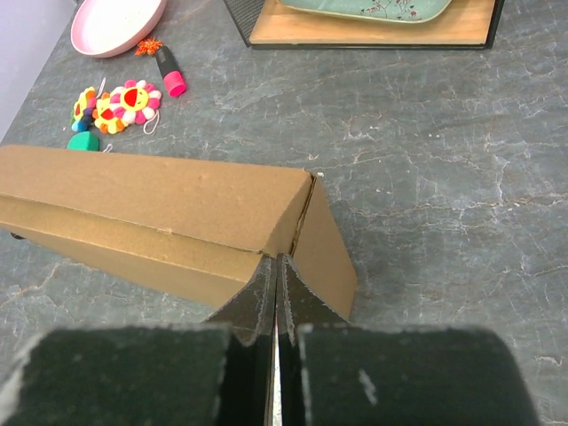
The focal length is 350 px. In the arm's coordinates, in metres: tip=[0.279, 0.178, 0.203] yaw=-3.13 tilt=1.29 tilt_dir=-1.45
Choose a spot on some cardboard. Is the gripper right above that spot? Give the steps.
Cardboard: at (184, 228)
Where the gripper would land: (277, 262)
Gap right in the image ≈ -0.041 m
Gap up in the image ≈ 0.016 m
Image right, in the arm's axes = (cos(yaw), sin(yaw)) = (cos(-3.13), sin(-3.13)) = (-1.000, -0.012)
Image up, in the arm's axes = (-sin(yaw), cos(yaw)) = (0.012, -1.000)
Move = gap right × image right + gap up × image up = -0.041 × (-1.000, -0.012) + 0.016 × (0.012, -1.000) = (0.041, -0.016) m
Target = tip + move = (0.279, 0.178) + (0.041, -0.016) = (0.320, 0.162) m
Distance to move = √(0.041² + (-0.016)²) = 0.044 m
Lined up (within 0.02 m)? 0.044 ≥ 0.02, so no
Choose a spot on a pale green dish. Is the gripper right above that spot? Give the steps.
Pale green dish: at (417, 13)
Where the gripper would land: (277, 262)
Gap right in the image ≈ 0.104 m
Gap up in the image ≈ 0.305 m
Image right, in the arm's axes = (cos(yaw), sin(yaw)) = (cos(-3.13), sin(-3.13)) = (-1.000, -0.012)
Image up, in the arm's axes = (-sin(yaw), cos(yaw)) = (0.012, -1.000)
Move = gap right × image right + gap up × image up = 0.104 × (-1.000, -0.012) + 0.305 × (0.012, -1.000) = (-0.100, -0.306) m
Target = tip + move = (0.279, 0.178) + (-0.100, -0.306) = (0.179, -0.128) m
Distance to move = √((-0.100)² + (-0.306)²) = 0.322 m
Lined up (within 0.02 m)? 0.322 ≥ 0.02, so no
